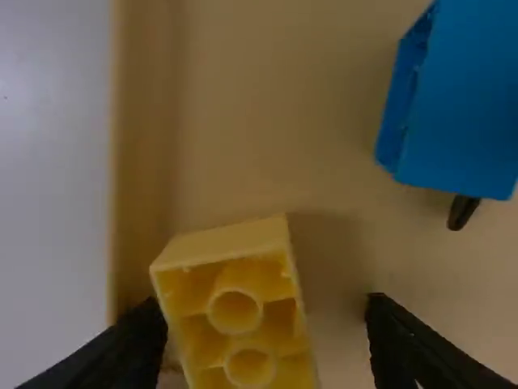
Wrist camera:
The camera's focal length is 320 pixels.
Prompt: If something were placed exactly halfway between the blue block @ (461, 97) and the yellow block @ (235, 311), would it appear to the right of the blue block @ (461, 97)?
Response: no

Prompt: From the middle of the image, which direction, right or left, should a sideways sweep go so that it reaches the border having never met the blue block @ (461, 97)?
Response: left

